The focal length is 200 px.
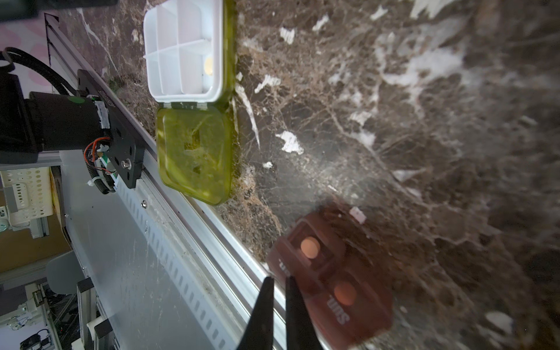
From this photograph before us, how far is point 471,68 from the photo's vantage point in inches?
2.86

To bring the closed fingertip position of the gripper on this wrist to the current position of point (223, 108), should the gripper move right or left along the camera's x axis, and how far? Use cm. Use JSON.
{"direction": "left", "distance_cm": 4.1}

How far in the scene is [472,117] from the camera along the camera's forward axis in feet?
0.245

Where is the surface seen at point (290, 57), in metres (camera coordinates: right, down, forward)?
(0.007, -0.063, 0.112)

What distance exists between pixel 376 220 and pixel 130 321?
487 mm

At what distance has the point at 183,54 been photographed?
0.136m

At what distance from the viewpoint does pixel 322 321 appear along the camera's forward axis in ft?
0.321

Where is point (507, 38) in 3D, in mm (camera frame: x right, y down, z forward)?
(79, -44, 67)

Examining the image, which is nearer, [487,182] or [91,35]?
[487,182]

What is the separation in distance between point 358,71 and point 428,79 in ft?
0.093

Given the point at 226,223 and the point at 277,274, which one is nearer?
the point at 277,274

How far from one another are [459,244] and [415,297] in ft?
0.106

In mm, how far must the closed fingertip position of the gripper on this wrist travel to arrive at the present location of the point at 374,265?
52

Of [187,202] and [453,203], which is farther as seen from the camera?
[187,202]

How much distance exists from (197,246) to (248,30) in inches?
7.17

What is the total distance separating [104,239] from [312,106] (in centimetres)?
47.1

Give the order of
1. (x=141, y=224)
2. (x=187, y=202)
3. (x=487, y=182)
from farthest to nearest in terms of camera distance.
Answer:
1. (x=141, y=224)
2. (x=187, y=202)
3. (x=487, y=182)

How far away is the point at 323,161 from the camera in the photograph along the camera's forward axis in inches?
4.36

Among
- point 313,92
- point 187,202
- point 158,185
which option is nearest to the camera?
point 313,92

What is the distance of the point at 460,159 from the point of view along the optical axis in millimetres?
78

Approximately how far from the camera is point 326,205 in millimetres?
114

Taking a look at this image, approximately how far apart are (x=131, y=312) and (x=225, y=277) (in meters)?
0.310

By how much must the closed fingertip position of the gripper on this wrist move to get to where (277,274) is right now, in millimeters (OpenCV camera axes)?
(-1, 0, 14)

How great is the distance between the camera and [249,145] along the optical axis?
0.459ft

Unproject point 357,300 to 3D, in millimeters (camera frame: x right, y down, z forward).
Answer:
(36, 53, 89)

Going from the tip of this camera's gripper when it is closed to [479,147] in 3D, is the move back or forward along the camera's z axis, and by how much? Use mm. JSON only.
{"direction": "back", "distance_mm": 20}

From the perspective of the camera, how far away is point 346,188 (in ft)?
0.347
